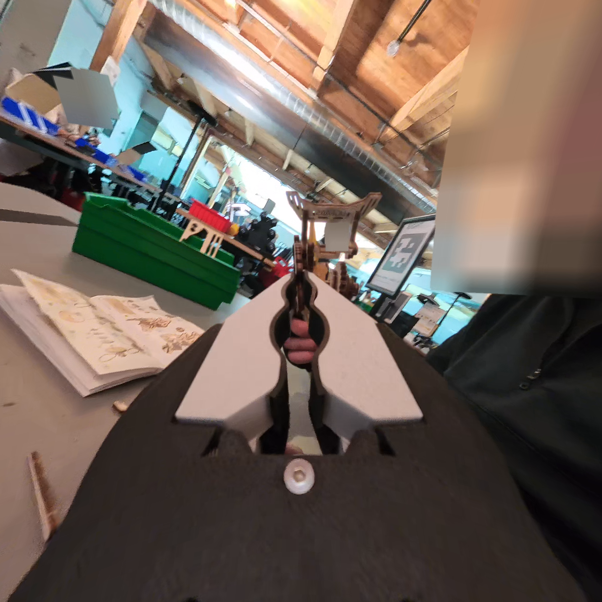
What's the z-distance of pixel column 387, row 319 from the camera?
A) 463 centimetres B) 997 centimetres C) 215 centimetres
C)
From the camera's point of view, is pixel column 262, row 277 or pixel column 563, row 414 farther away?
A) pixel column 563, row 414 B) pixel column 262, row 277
B)
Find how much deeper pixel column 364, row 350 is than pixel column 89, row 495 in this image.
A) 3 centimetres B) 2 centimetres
A)
